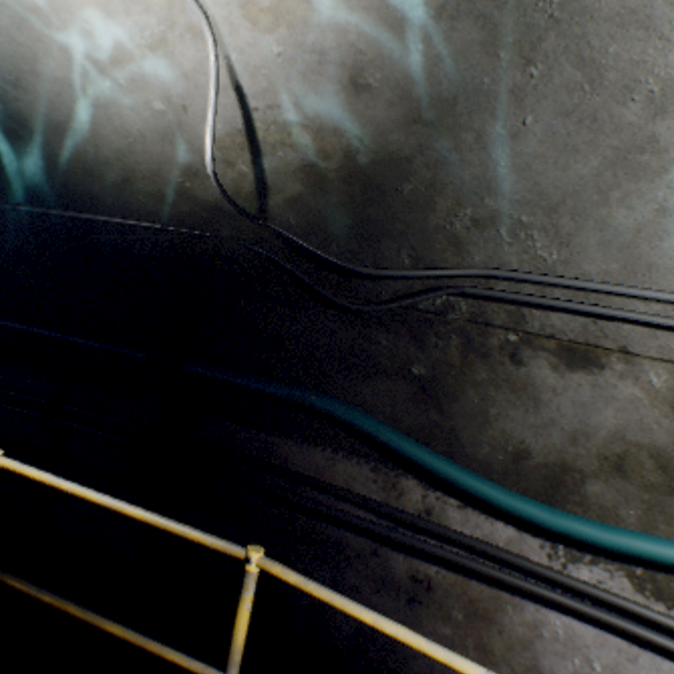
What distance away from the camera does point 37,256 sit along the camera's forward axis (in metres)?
4.17

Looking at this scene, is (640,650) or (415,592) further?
(415,592)

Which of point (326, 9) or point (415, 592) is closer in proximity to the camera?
point (326, 9)

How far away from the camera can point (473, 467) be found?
3.44 meters

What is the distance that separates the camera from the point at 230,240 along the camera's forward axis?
3788mm

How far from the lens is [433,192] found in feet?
10.5

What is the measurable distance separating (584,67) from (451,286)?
1.13 m

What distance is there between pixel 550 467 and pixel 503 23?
202 cm

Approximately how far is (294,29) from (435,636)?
3162 mm

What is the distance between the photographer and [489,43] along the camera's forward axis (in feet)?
8.67

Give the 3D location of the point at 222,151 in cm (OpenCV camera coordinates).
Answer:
(-65, -104, 354)

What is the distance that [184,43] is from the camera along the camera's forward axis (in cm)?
318

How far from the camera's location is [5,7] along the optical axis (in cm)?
328

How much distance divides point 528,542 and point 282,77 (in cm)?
260

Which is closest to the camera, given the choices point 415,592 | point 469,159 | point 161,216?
point 469,159

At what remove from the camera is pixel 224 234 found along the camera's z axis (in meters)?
3.79

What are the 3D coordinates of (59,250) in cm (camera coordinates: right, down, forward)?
(-185, -58, 412)

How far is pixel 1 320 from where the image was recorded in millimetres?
4150

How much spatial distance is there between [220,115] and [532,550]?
2753 mm

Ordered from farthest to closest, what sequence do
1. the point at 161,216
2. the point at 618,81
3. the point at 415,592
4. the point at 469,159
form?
1. the point at 161,216
2. the point at 415,592
3. the point at 469,159
4. the point at 618,81

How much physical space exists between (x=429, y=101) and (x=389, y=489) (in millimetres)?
2053

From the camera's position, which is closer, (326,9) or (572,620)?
(326,9)

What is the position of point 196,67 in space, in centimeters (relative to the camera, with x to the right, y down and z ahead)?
(-74, -140, 326)
